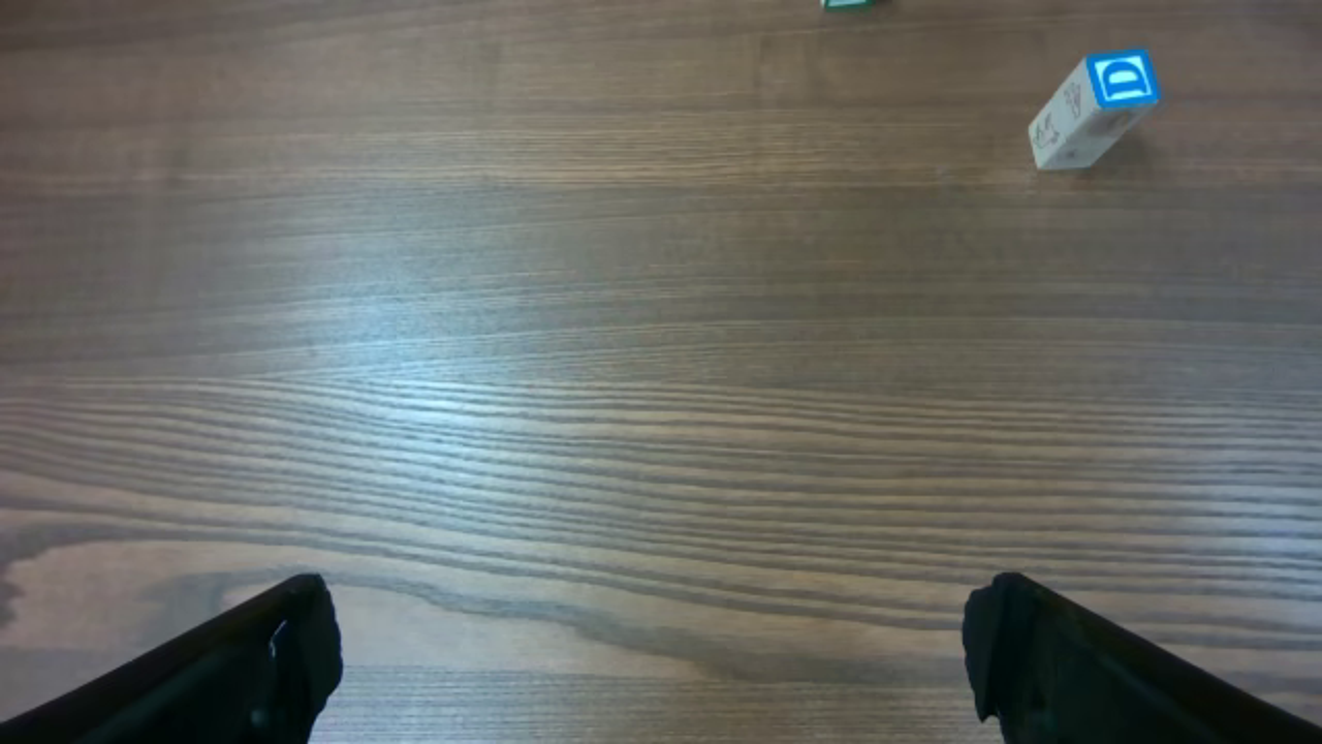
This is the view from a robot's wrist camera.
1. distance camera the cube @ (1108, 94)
31.8 cm.
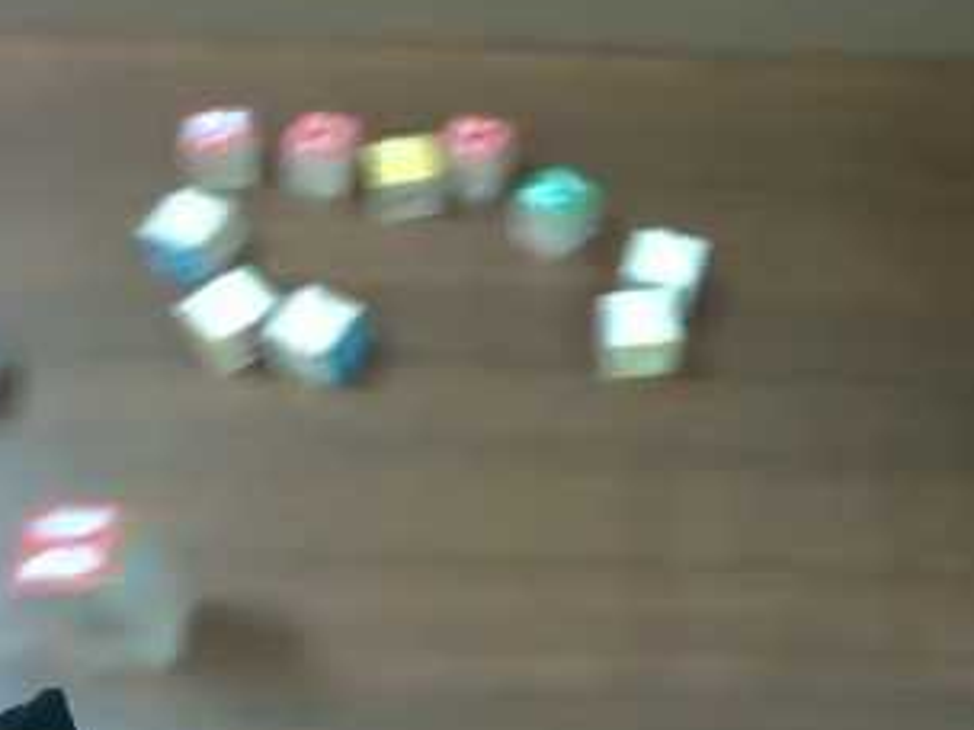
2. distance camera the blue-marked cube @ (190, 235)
50.0 cm.
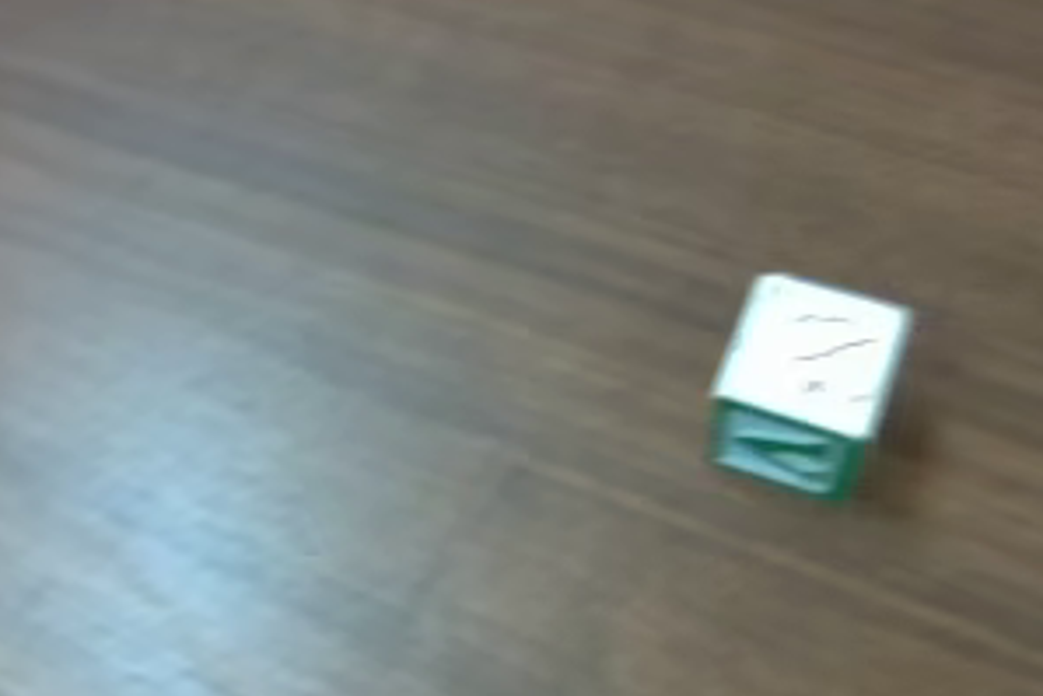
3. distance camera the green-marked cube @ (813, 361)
22.0 cm.
